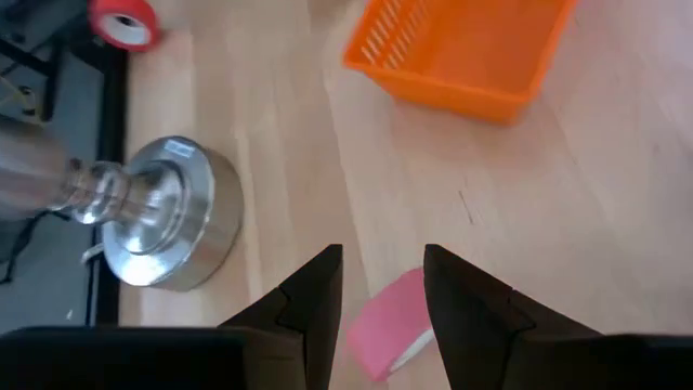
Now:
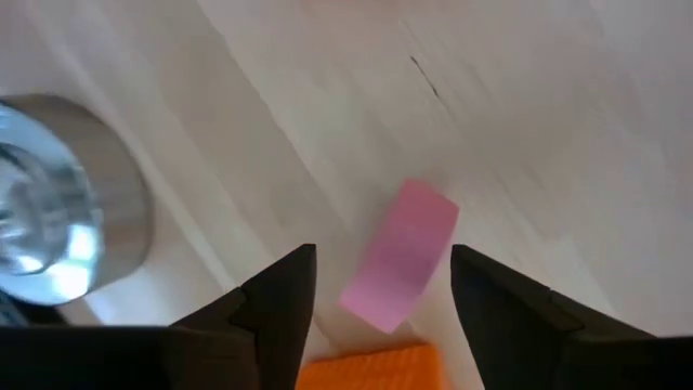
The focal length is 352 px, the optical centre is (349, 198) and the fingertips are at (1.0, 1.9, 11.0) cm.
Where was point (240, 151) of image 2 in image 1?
[316, 223]
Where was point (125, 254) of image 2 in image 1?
[195, 272]
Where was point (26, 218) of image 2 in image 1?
[163, 216]
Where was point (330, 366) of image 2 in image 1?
out of view
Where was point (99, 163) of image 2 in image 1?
[222, 203]
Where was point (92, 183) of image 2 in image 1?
[211, 212]
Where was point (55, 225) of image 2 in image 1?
[173, 229]
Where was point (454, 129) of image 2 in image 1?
[478, 249]
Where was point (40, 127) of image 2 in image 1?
[206, 168]
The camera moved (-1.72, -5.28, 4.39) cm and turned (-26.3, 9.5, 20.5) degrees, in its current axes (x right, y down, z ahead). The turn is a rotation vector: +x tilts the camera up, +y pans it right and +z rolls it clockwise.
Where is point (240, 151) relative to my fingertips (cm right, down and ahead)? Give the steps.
Match in image 1: (316, 223)
Lens distortion: small
With the camera's turn undone = (316, 223) rotated by (26.3, -9.5, -20.5) degrees = (233, 79)
Shift in y = 79 − 151 = -72 px
Pixels from centre = 79 − 198 = -119 px
Depth = (focal length × move down − pixels from centre × move ahead) / shift = (352 × (-5.28) − (-119) × 4.39) / (-72) = (-1858.56 − (-522.41)) / (-72) = -1336.15 / (-72) = 18.6 cm
Right of the camera = (x − centre x) × depth / focal length = (240 − 349) × 18.6 / 352 = -5.8 cm
Down from the camera = (y − centre y) × depth / focal length = (151 − 198) × 18.6 / 352 = -2.5 cm
Offset = (right, down, depth) − fingertips = (-5.8, -2.5, 18.6) − (1.0, 1.9, 11.0) = (-6.8, -4.4, 7.6) cm
Is that point where the fingertips would close? no
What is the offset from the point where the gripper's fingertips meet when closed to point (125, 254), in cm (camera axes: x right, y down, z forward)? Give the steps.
Match in image 1: (195, 272)
Lens distortion: small
With the camera's turn undone = (195, 272) rotated by (26.3, -9.5, -20.5) degrees = (135, 174)
Shift in y = 174 − 254 = -80 px
Pixels from centre = 174 − 198 = -24 px
Depth = (focal length × move down − pixels from centre × move ahead) / shift = (352 × (-5.28) − (-24) × 4.39) / (-80) = (-1858.56 − (-105.36)) / (-80) = -1753.2 / (-80) = 21.9 cm
Right of the camera ≈ -14.1 cm
Down from the camera ≈ 3.5 cm
Offset = (right, down, depth) − fingertips = (-14.1, 3.5, 21.9) − (1.0, 1.9, 11.0) = (-15.1, 1.6, 10.9) cm
Is that point where the fingertips would close? no
